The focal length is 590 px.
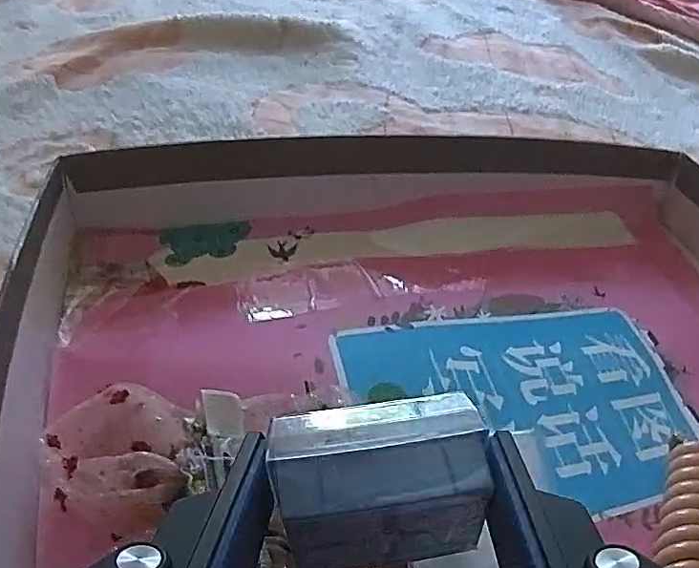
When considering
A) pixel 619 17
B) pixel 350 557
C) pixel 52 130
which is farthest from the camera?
pixel 619 17

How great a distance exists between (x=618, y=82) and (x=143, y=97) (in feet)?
1.21

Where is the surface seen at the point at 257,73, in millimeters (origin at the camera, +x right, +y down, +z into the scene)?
(-60, -136, 361)

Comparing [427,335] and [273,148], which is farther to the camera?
[273,148]

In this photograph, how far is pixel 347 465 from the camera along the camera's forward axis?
106 mm

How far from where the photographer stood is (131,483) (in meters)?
0.12

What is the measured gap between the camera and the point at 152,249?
0.729 ft

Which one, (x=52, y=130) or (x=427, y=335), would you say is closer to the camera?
(x=427, y=335)

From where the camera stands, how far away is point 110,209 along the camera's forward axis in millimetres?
220

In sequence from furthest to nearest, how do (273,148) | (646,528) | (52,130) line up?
1. (52,130)
2. (273,148)
3. (646,528)

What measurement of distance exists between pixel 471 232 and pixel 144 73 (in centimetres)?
24.3

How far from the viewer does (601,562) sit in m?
0.07

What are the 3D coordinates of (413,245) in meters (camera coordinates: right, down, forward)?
(0.026, -0.016, 0.240)

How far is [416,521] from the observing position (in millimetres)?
104

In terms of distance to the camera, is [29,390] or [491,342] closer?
[29,390]

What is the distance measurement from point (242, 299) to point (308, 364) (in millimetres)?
38

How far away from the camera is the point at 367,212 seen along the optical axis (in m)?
0.25

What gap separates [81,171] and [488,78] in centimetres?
29.0

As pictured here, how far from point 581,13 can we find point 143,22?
44.6 centimetres

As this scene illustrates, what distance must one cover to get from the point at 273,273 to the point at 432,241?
0.223ft

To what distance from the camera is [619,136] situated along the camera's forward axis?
35.9cm

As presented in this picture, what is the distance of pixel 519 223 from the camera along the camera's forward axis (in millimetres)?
258

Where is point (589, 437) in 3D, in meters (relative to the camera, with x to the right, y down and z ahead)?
(0.076, 0.048, 0.171)
